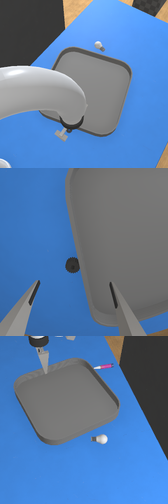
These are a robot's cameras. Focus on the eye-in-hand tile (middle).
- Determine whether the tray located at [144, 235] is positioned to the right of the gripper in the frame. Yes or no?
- yes
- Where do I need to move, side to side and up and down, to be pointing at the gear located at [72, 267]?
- 0.004 m to the left and 0.007 m up
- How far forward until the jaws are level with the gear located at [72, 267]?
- around 0.026 m
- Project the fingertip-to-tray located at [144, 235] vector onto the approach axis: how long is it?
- around 0.033 m
